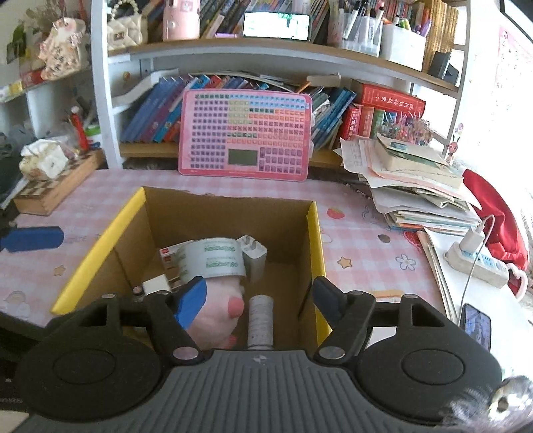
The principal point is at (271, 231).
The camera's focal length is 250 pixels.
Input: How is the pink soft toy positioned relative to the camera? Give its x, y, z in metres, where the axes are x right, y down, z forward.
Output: [-0.046, 0.106, 0.229]
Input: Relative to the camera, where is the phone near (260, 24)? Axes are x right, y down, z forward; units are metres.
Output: [0.004, -0.447, 0.432]
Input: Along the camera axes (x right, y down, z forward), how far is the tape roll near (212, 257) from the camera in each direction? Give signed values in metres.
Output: [-0.051, 0.040, 0.272]
